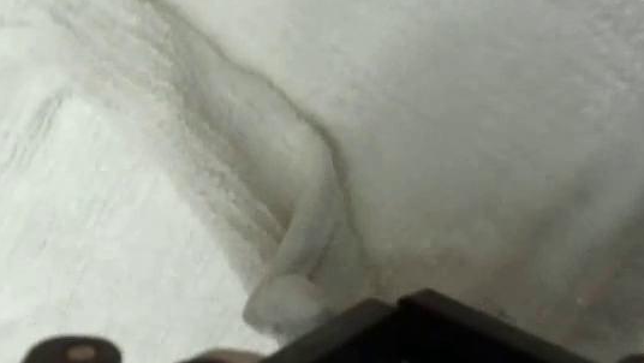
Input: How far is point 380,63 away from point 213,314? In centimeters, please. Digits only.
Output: 9.8
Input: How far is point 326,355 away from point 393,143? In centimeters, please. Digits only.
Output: 12.3
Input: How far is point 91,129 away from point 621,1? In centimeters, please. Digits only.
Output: 15.1
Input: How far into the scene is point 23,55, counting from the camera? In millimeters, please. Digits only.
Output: 259
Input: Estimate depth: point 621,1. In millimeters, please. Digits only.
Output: 235
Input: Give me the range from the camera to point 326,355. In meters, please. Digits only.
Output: 0.131
